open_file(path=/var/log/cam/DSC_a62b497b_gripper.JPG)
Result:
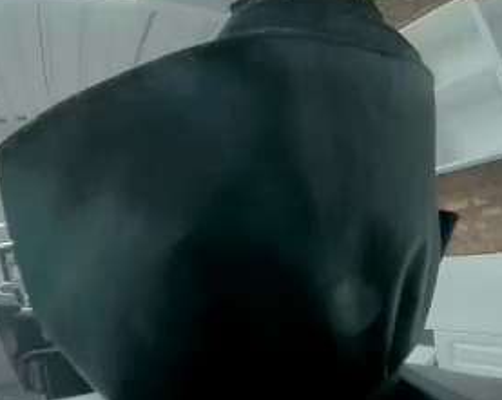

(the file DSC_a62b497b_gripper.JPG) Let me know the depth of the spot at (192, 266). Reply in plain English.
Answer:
From the look of it, the spot at (192, 266) is 0.068 m from the camera.
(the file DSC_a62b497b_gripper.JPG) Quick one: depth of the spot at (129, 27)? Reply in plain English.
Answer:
The distance from the camera to the spot at (129, 27) is 1.988 m.
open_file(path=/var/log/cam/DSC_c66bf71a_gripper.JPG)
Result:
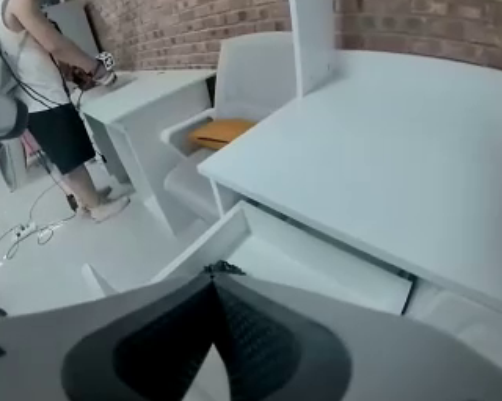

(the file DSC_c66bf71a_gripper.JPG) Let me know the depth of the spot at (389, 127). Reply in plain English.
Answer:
The spot at (389, 127) appears at a camera distance of 0.405 m.
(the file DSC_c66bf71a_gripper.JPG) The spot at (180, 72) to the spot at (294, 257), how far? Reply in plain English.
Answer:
In the real scene, the spot at (180, 72) and the spot at (294, 257) are separated by 1.104 m, point to point.
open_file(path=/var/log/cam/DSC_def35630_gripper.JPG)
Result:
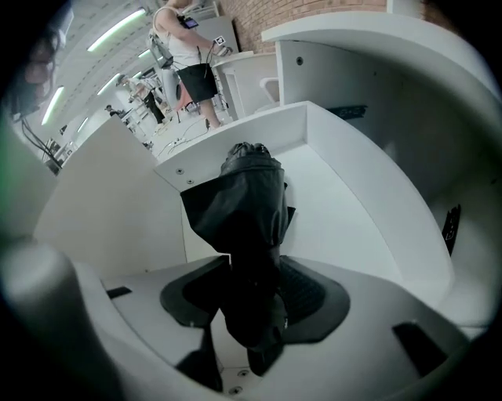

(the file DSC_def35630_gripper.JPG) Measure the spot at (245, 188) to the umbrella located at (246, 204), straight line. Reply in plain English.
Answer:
The distance of the spot at (245, 188) from the umbrella located at (246, 204) is about 0.014 m.
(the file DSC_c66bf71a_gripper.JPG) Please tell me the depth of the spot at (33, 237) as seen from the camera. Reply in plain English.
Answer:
The spot at (33, 237) has a depth from the camera of 1.317 m.
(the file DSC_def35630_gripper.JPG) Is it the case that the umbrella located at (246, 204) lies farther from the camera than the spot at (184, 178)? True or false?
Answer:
False.
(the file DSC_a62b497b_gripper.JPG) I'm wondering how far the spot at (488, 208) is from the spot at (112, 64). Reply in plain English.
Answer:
A straight line from the spot at (112, 64) to the spot at (488, 208) would be 2.944 m long.
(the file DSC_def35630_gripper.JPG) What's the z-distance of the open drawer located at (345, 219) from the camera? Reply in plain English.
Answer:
The camera is separated from the open drawer located at (345, 219) by 0.144 m.
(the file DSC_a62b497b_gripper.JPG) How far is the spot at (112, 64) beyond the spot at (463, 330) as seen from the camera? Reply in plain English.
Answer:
Seen from the camera, the spot at (112, 64) lies further off than the spot at (463, 330) by about 1.761 m.
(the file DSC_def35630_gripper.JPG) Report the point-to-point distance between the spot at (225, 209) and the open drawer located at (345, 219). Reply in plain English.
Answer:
The real-world distance between the spot at (225, 209) and the open drawer located at (345, 219) is approximately 0.162 m.
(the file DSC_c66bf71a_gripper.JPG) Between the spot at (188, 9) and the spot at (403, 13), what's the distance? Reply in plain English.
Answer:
From the spot at (188, 9) to the spot at (403, 13) it is 0.920 m.
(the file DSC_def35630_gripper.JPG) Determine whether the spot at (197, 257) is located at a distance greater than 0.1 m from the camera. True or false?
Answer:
True.
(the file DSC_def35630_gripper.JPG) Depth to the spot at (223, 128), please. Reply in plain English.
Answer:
The estimated depth of the spot at (223, 128) from the camera is 0.161 m.
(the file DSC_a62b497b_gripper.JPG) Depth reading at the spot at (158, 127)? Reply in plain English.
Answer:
Looking through the camera, the spot at (158, 127) is about 0.067 m away.
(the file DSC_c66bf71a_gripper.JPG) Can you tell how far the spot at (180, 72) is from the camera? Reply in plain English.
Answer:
The scene depth at the spot at (180, 72) is 1.100 m.
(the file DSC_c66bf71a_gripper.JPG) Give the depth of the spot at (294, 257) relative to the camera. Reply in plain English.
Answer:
From where the picture was taken, the spot at (294, 257) is about 0.476 m away.
